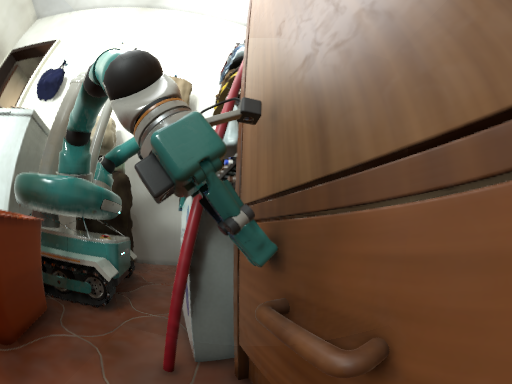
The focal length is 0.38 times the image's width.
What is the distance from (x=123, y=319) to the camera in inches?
14.94

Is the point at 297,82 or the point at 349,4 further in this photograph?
the point at 297,82

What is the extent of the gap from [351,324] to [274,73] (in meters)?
0.28

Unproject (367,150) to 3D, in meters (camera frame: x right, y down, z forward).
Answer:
(0.066, -0.024, 0.101)

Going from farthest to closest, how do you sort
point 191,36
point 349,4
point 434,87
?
1. point 191,36
2. point 349,4
3. point 434,87

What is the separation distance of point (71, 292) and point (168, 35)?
245.6 cm

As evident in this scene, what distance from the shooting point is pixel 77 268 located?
0.39 meters

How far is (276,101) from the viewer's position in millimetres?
215

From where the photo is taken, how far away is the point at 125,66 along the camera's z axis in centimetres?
13.5

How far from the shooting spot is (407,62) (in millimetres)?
69

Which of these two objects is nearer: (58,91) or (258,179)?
(258,179)

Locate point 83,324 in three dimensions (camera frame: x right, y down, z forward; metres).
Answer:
(-0.436, 0.335, 0.274)

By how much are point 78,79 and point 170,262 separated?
131.4 cm

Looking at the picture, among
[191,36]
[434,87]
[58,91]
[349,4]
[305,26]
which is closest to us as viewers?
[434,87]

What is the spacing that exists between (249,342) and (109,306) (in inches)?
20.87

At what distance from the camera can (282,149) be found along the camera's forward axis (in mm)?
194

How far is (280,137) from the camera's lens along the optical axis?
20.0 cm

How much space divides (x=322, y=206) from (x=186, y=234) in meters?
0.24

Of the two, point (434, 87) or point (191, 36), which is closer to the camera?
point (434, 87)

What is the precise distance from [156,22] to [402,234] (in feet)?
9.34

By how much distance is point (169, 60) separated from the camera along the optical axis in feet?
5.05

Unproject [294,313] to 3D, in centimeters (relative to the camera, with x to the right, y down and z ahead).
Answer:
(3.3, 10.4, 14.4)

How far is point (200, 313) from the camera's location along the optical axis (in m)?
0.30
